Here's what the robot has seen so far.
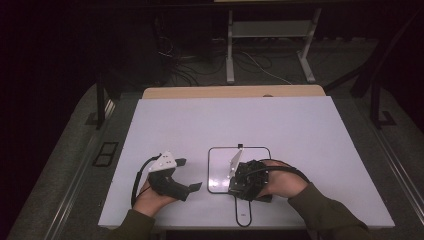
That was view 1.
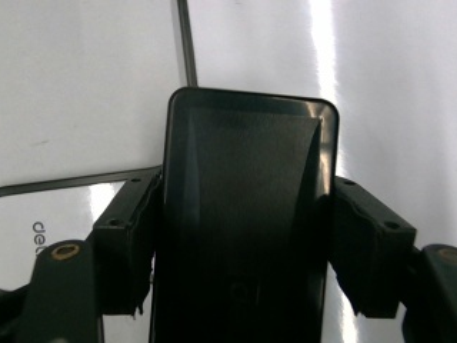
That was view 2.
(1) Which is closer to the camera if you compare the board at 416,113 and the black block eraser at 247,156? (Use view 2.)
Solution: the black block eraser
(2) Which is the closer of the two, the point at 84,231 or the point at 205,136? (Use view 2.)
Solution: the point at 205,136
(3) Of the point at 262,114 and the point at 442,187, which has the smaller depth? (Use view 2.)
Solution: the point at 262,114
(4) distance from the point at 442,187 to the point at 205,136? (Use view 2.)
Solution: 10.1cm
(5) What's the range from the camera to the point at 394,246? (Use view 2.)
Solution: 6.4cm
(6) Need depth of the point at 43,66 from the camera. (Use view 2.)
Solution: 11.3cm
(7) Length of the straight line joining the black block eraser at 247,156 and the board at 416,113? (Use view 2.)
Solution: 8.2cm
